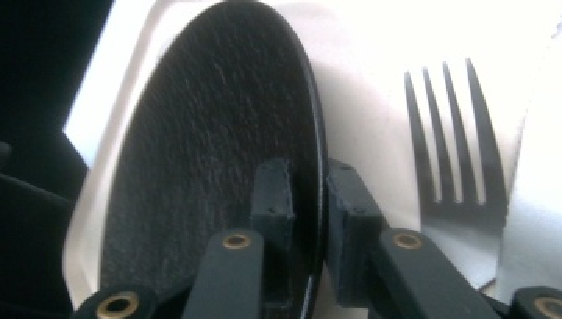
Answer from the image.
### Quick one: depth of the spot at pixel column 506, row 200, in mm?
95

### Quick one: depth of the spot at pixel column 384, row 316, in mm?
66

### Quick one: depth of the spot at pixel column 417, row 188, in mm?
114

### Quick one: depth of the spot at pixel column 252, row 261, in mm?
64

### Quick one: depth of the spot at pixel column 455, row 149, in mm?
108

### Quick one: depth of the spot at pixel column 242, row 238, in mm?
72

